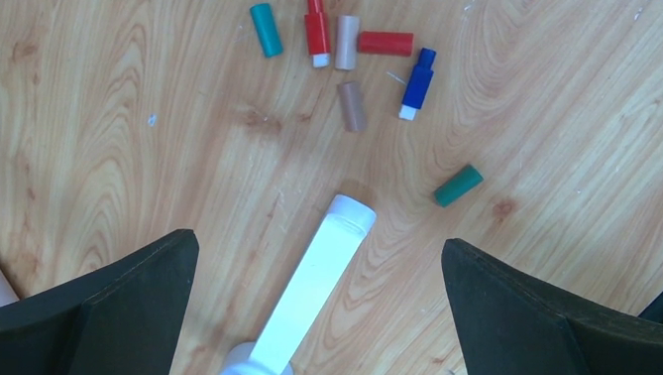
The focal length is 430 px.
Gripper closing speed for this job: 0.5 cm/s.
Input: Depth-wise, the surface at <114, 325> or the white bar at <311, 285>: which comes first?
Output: The nearer one is the surface at <114, 325>.
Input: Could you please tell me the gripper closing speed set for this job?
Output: 0.5 cm/s.
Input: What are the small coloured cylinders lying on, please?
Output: A wood-grain surface.
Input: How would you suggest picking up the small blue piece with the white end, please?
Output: Grip it gently across its narrow sides.
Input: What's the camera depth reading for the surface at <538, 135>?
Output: That's 260 mm.
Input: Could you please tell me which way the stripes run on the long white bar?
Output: It has no stripes; it's plain white.
